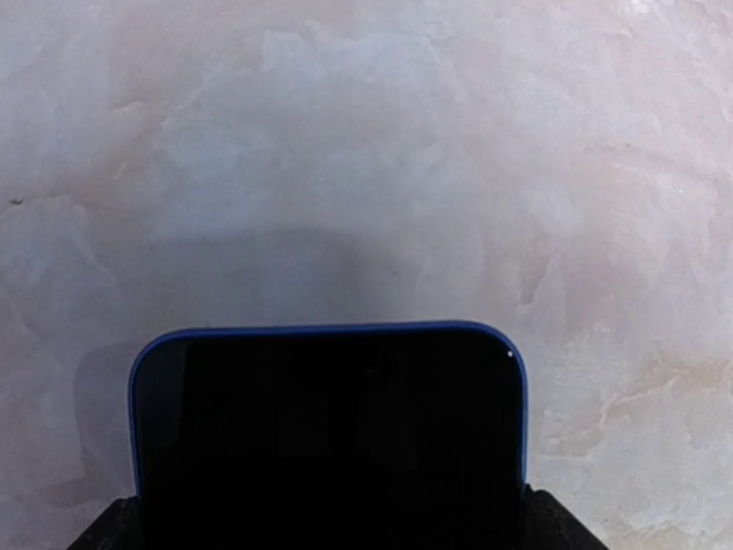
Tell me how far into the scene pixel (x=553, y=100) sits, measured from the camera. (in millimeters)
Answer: Around 145 millimeters.
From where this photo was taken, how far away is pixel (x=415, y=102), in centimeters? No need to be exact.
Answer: I'd estimate 14 centimeters.
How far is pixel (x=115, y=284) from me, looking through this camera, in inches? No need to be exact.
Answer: Around 5 inches.
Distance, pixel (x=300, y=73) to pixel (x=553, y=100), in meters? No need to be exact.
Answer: It comes to 0.07 meters.
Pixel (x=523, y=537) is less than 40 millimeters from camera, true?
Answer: No
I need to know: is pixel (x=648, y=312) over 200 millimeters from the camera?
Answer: No
